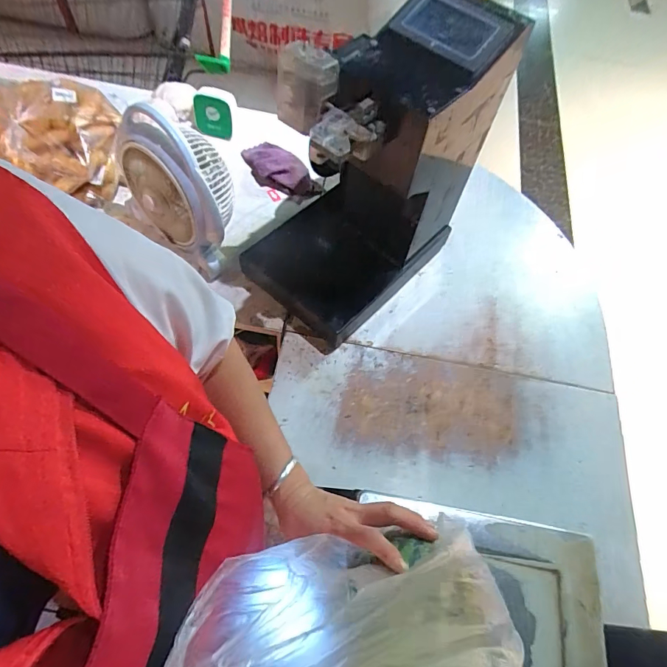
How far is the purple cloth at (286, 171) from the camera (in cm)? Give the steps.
Opposite edges: (242, 158), (321, 186)
Physical size ≈ 19.8 cm
Apparent size = √((321 − 242)² + (186 − 158)²) = 84 px
Focal length ≈ 420 px
Distance = focal length × physical size ÷ apparent size = 420 × 19.8 ÷ 84 = 99.0 cm
